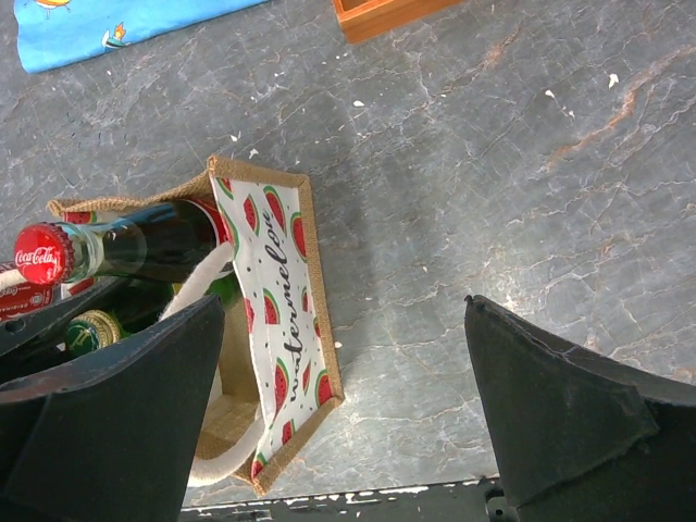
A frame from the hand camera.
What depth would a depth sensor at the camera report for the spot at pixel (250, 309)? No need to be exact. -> 10 inches.
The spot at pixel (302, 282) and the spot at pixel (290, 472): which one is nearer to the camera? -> The spot at pixel (302, 282).
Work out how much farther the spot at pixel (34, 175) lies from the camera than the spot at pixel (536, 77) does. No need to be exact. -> 5 inches.
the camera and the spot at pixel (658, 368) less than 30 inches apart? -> Yes.
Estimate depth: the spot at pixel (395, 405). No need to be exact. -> 16 inches.
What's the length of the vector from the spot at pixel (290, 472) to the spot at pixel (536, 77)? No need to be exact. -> 17 inches.
